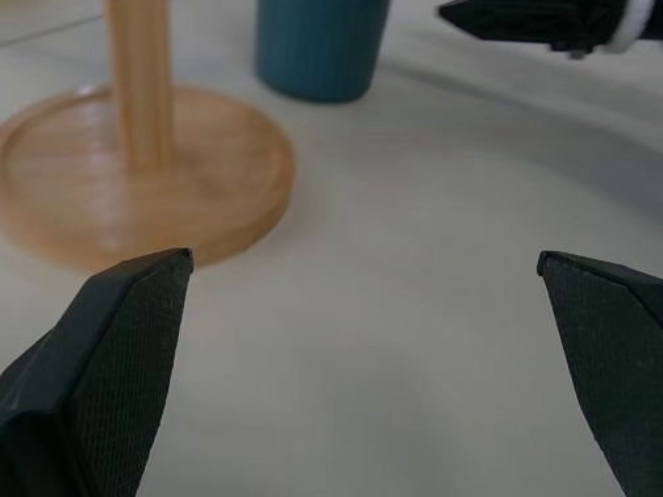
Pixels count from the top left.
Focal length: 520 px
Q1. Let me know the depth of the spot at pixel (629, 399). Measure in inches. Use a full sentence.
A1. From the viewpoint of this photo, the spot at pixel (629, 399) is 2.9 inches away.

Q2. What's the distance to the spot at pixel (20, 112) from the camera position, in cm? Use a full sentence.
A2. In this image, the depth of the spot at pixel (20, 112) is roughly 22.3 centimetres.

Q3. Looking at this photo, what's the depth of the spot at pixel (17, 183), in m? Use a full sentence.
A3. The estimated depth of the spot at pixel (17, 183) from the camera is 0.196 metres.

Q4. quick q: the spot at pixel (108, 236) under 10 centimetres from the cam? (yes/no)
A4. no

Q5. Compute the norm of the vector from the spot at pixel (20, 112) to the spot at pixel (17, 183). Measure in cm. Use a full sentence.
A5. The straight-line distance between the spot at pixel (20, 112) and the spot at pixel (17, 183) is 4.7 centimetres.

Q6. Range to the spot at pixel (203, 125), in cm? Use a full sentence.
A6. Relative to the camera, the spot at pixel (203, 125) sits at a depth of 24.3 centimetres.

